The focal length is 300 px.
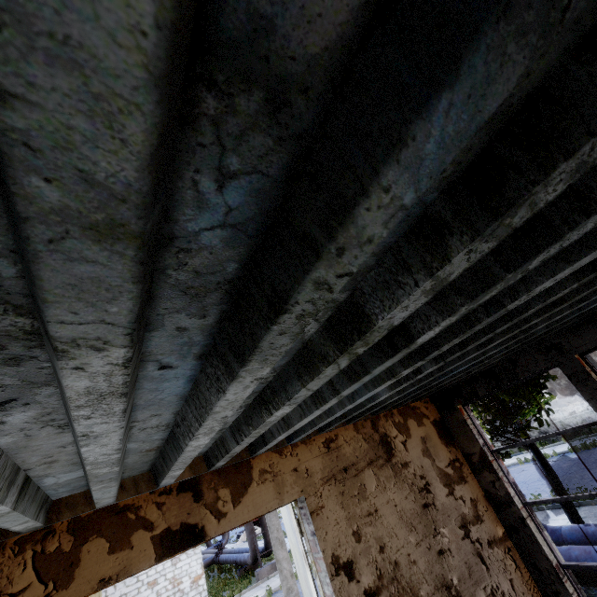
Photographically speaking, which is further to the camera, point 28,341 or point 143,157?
point 28,341

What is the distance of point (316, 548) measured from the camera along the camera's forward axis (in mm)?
3545

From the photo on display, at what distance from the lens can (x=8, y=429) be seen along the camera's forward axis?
1.25m

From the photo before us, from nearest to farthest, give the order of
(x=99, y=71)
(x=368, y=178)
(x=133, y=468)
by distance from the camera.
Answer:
(x=99, y=71), (x=368, y=178), (x=133, y=468)

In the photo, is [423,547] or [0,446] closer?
[0,446]

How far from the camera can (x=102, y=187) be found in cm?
40

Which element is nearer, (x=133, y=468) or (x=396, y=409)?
(x=133, y=468)

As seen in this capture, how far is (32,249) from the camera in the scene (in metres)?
0.44

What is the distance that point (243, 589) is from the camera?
17.1m

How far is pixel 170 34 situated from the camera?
307 millimetres

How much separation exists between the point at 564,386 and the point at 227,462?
26324 millimetres

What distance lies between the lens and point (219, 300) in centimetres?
101

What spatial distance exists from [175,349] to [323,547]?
3666 millimetres

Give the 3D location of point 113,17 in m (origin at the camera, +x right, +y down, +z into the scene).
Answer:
(-0.17, -0.26, 0.28)

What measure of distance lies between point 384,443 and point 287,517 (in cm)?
198

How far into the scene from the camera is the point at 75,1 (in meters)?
0.26

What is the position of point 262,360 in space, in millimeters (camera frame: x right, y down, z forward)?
(-136, 236, 1134)

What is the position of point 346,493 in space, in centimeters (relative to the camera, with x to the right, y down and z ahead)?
(64, 262, 400)

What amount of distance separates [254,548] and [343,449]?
1974 cm

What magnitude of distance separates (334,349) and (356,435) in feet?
12.2

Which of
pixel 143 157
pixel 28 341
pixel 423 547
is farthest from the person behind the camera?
pixel 423 547

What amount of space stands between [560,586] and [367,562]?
3.00 meters

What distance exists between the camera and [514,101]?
74cm
